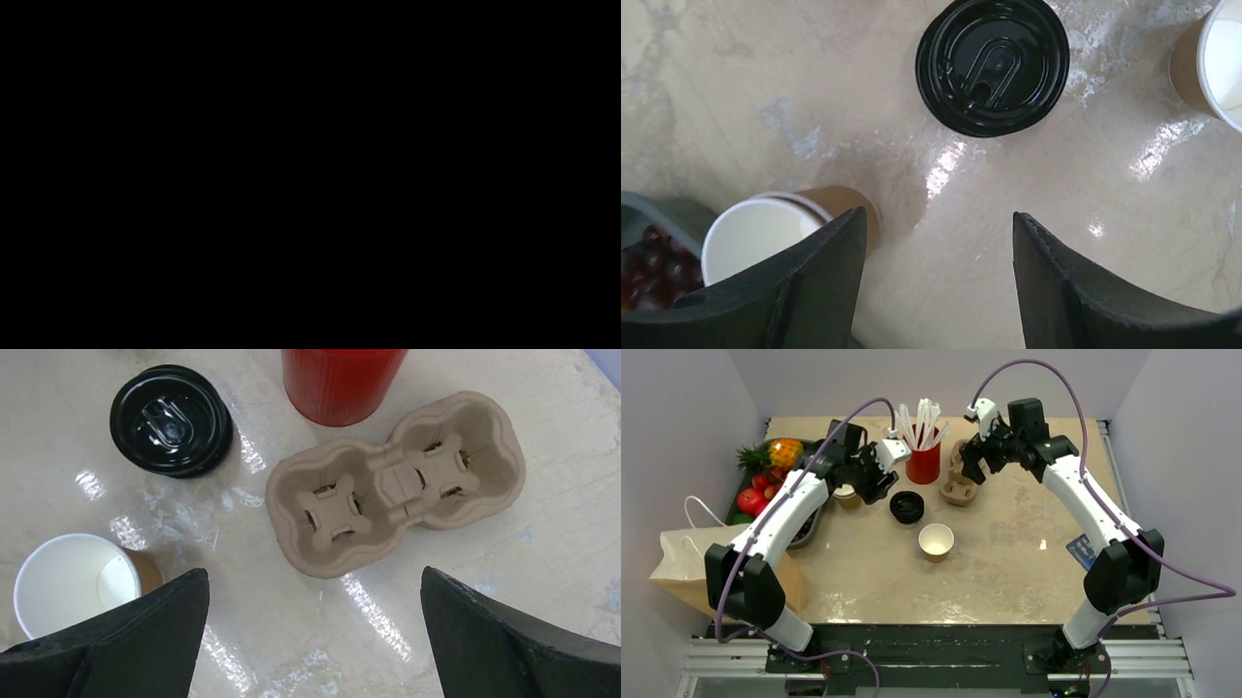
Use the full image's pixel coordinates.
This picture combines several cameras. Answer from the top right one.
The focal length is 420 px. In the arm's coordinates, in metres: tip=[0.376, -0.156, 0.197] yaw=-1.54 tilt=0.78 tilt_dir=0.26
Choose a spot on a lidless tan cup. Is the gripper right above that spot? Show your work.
Lidless tan cup: at (755, 236)
Spot straight below the gripper: (999, 161)
Gap right in the image ≈ -0.131 m
Gap up in the image ≈ -0.037 m
Image right, in the arm's axes = (cos(yaw), sin(yaw)) = (cos(-1.54), sin(-1.54)) = (0.031, -1.000)
Image up, in the arm's axes = (-sin(yaw), cos(yaw)) = (1.000, 0.031)
Move = gap right · image right + gap up · image up = -0.131 · (0.031, -1.000) + (-0.037) · (1.000, 0.031) = (-0.041, 0.130) m
Target = tip + move = (0.376, -0.156) + (-0.041, 0.130) = (0.335, -0.026) m
Length of the move = √((-0.041)² + 0.130²) = 0.136 m
Lined up (within 0.02 m)? 0.136 ≥ 0.02, so no
